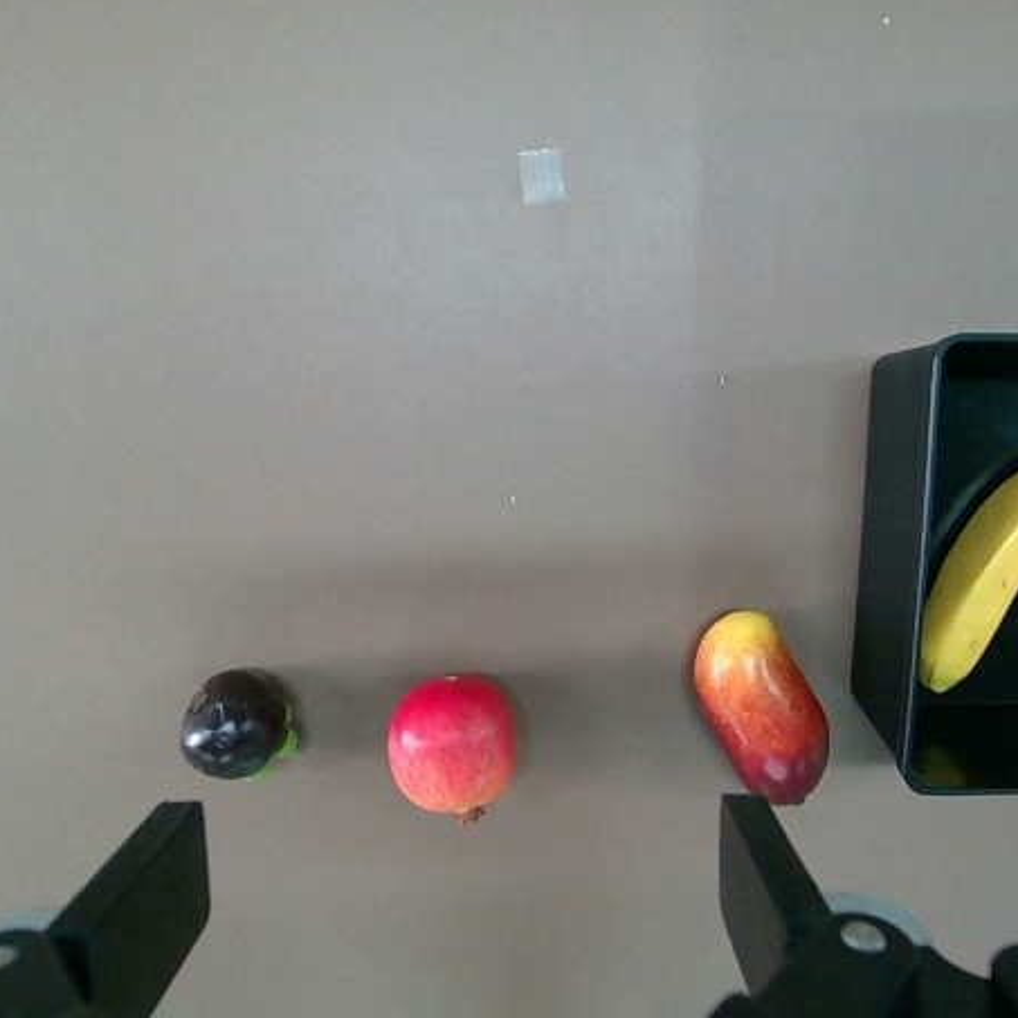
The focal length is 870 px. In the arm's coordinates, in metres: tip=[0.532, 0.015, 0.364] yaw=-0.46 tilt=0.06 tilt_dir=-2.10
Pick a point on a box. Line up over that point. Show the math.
Box: at (888, 547)
Spot straight below the gripper: (509, 499)
Gap right in the picture: about 0.215 m
Gap up in the picture: about -0.023 m
Picture right, in the arm's axes = (cos(yaw), sin(yaw)) = (cos(-0.46), sin(-0.46)) = (0.896, -0.444)
Picture up, in the arm's axes = (-sin(yaw), cos(yaw)) = (0.444, 0.896)
Move = gap right * picture right + gap up * picture up = 0.215 * (0.896, -0.444) + (-0.023) * (0.444, 0.896) = (0.182, -0.116) m
New position = tip + move = (0.532, 0.015) + (0.182, -0.116) = (0.714, -0.101) m
Distance to move = sqrt(0.182^2 + (-0.116)^2) = 0.216 m
Lined up before the move (within 0.02 m)? 0.216 >= 0.02, so no
